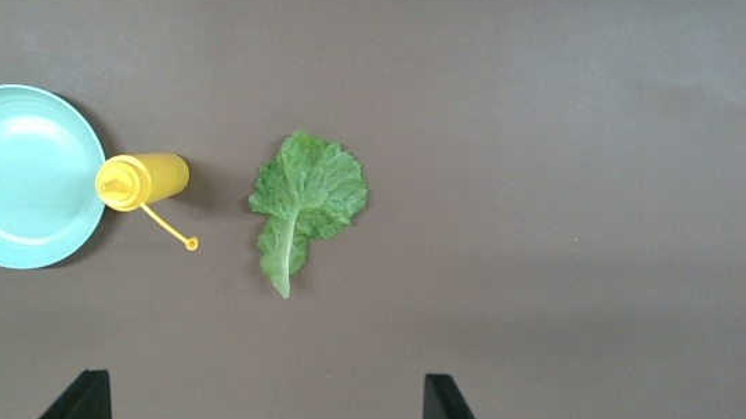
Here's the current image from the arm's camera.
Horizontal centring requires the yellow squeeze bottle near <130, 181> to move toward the right.
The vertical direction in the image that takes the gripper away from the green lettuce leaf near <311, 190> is down.
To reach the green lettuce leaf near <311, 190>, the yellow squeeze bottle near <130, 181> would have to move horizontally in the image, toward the right.
